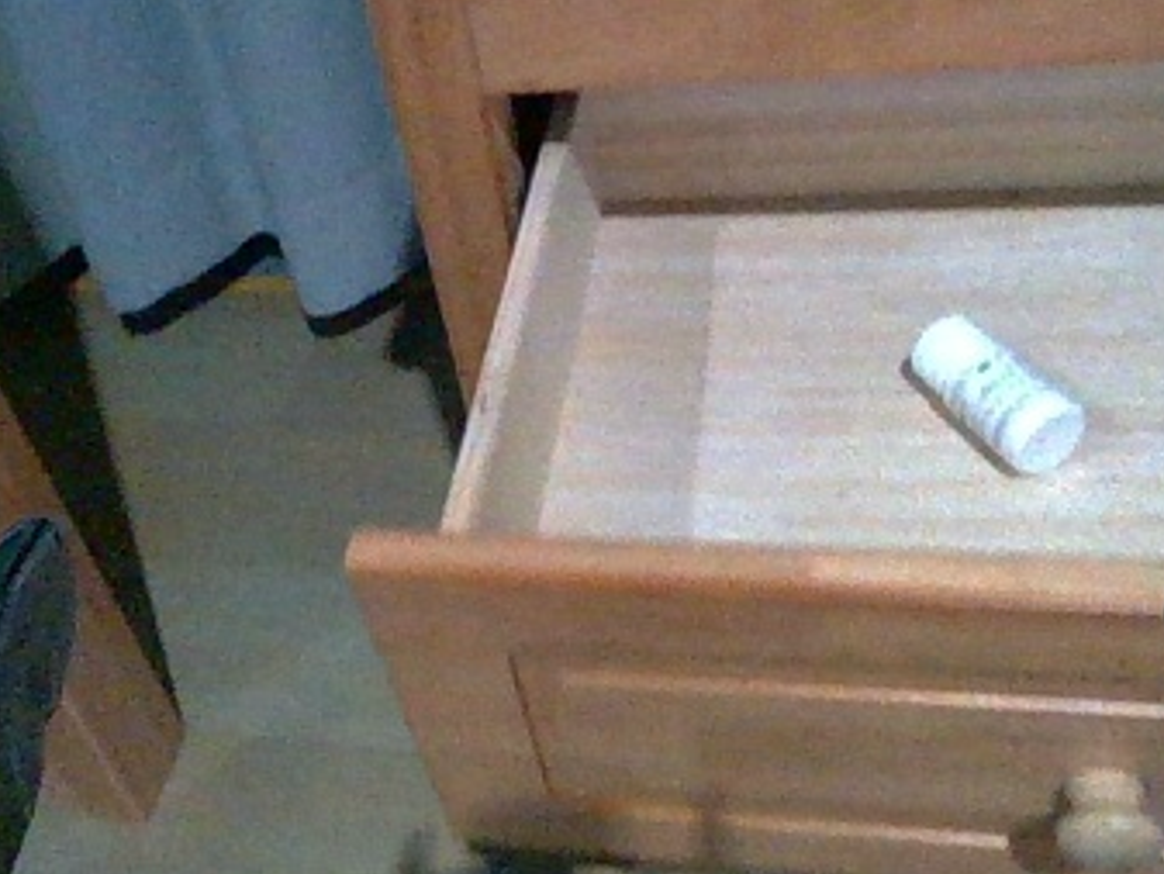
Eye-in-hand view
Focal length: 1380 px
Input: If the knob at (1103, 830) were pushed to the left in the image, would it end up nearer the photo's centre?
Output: yes
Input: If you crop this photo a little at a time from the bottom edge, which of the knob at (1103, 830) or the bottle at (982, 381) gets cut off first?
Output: the knob
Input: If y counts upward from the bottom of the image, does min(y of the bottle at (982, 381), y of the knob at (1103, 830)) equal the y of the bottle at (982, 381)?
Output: no
